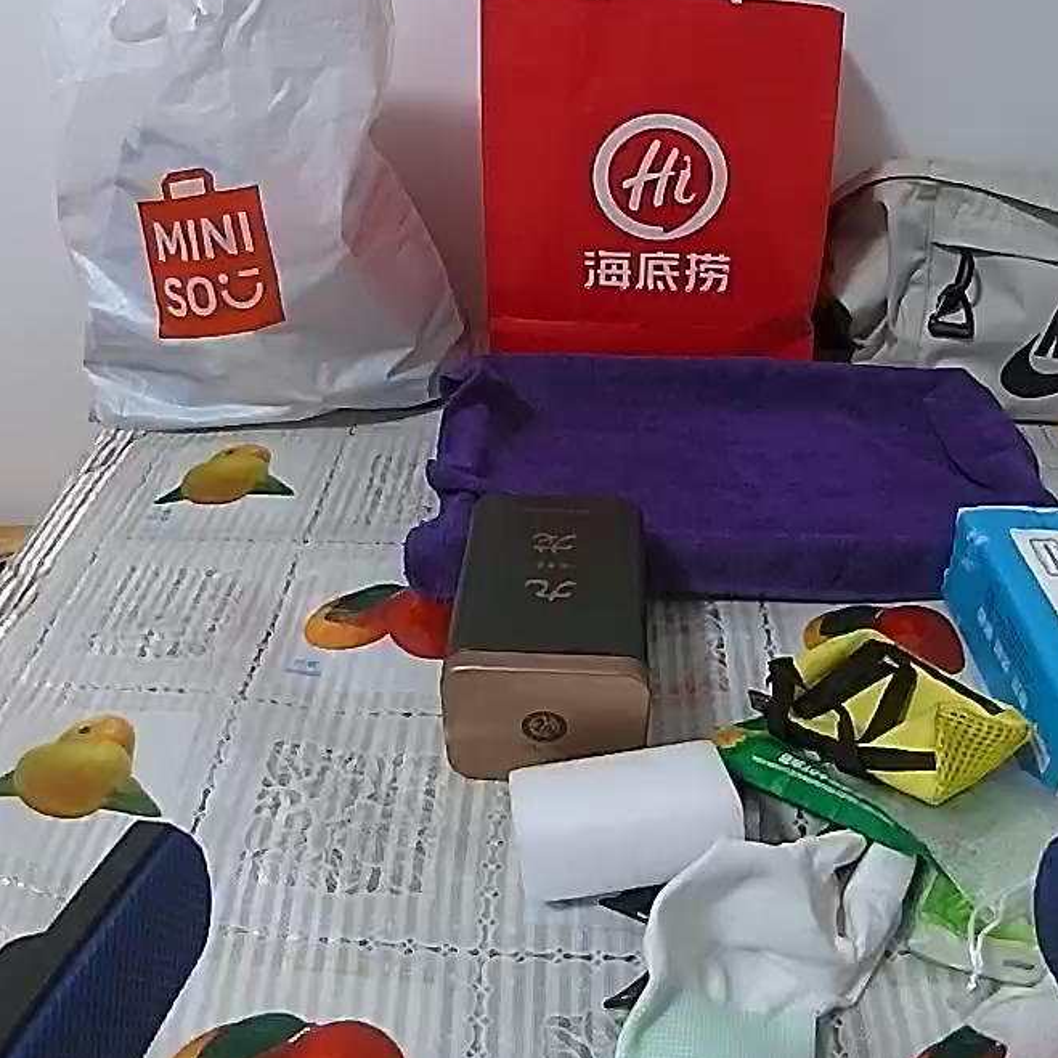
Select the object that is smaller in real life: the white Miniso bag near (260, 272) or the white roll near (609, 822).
The white roll
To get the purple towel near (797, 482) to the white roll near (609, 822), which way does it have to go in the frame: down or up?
Down
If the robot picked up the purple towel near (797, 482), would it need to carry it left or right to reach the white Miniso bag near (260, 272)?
Left
